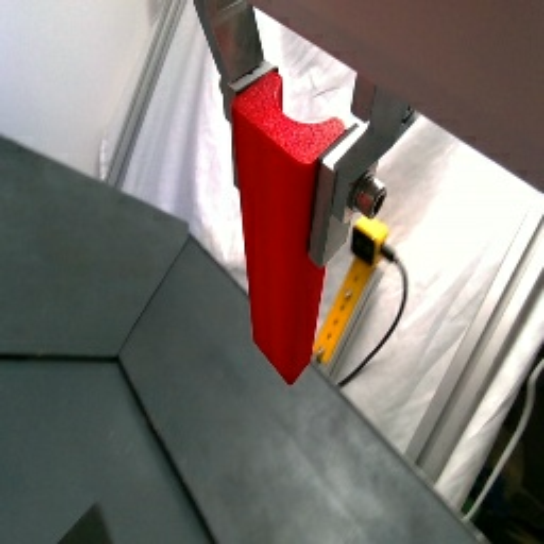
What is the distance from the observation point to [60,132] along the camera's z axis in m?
0.91

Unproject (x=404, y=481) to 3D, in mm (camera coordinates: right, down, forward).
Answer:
(158, 176, 374)

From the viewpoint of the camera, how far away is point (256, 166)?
5.16 inches

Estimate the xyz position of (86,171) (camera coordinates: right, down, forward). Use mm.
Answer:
(-539, -233, 992)

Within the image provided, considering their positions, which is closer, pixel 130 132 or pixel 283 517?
pixel 283 517

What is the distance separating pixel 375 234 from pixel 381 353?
0.14 m

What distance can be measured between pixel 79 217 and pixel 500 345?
56.9 centimetres

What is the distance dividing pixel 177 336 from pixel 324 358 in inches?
8.97

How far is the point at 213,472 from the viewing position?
1.282 ft

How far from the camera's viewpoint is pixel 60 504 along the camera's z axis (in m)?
0.30

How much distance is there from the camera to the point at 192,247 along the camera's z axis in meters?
0.63

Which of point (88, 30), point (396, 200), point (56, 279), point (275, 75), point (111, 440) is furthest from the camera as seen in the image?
point (88, 30)

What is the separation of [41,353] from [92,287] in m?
0.09

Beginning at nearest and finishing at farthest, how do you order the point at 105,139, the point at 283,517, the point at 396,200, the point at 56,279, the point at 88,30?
the point at 283,517 → the point at 56,279 → the point at 396,200 → the point at 88,30 → the point at 105,139

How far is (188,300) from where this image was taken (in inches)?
21.64

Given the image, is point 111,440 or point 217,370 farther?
point 217,370

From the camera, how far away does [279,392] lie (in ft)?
1.46

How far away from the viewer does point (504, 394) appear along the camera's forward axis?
0.39 meters

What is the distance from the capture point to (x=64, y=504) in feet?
0.99

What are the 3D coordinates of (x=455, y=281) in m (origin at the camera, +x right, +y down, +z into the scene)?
(0.270, 0.008, 0.468)

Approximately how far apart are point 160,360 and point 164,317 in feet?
0.21

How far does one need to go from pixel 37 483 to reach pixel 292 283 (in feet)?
1.00

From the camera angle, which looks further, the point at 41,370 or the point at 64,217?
the point at 64,217
